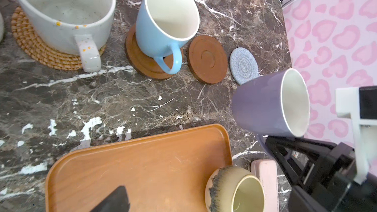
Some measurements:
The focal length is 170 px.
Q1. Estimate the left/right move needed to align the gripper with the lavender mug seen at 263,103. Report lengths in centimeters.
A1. 7.8 cm right

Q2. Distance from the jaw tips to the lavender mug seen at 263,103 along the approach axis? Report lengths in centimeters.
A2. Approximately 13.4 cm

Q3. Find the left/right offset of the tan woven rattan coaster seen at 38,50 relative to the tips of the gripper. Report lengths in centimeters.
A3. 22.7 cm left

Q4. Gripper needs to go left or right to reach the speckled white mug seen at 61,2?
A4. Left

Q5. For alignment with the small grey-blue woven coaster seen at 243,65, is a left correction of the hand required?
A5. No

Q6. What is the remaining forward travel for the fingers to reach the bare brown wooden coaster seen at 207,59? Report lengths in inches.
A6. Approximately 12.9 in

